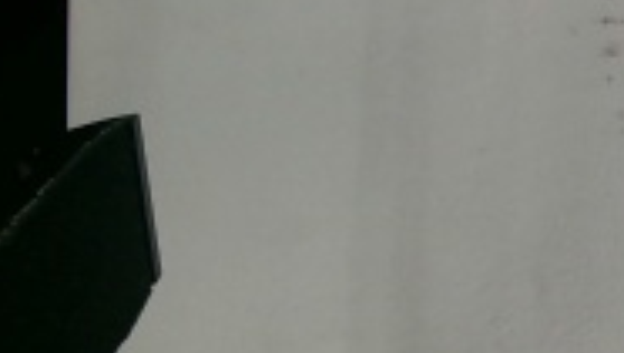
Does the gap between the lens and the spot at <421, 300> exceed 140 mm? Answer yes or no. Yes
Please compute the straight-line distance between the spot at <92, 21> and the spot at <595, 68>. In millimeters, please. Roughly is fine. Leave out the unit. 171
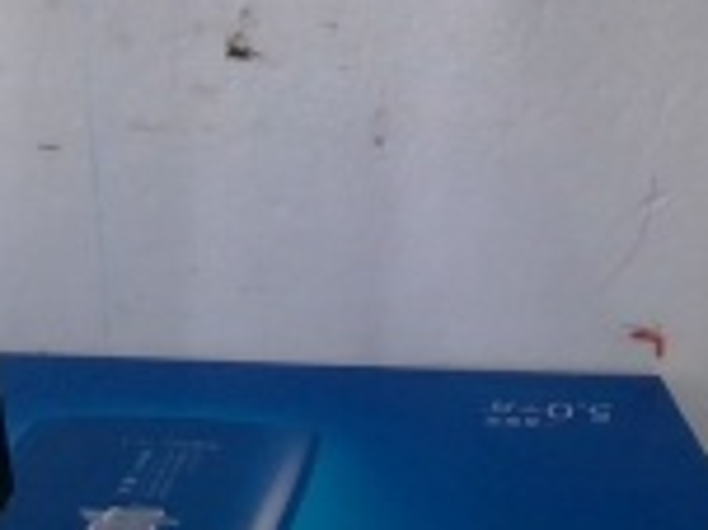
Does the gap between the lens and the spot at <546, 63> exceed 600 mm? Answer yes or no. No
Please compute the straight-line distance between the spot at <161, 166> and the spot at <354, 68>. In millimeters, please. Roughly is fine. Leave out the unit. 57
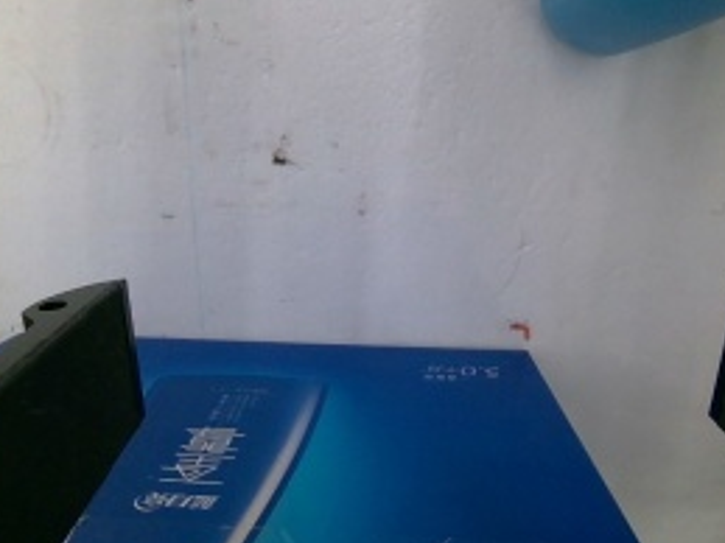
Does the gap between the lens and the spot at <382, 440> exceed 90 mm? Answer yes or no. Yes
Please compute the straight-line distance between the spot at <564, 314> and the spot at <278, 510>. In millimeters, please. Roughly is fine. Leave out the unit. 173
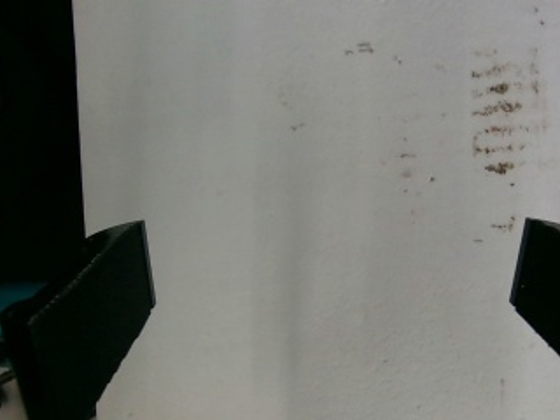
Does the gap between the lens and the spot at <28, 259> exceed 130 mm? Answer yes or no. Yes
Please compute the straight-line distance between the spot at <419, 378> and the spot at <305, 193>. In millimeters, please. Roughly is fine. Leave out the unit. 126
